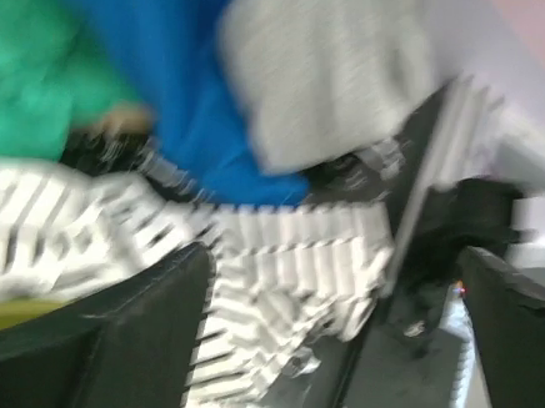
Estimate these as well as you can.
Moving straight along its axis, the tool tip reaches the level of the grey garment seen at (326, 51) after 12.6 inches.
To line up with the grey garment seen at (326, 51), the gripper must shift left.
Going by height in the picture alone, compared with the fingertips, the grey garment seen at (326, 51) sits higher.
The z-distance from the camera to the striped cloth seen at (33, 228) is 14.5 inches.
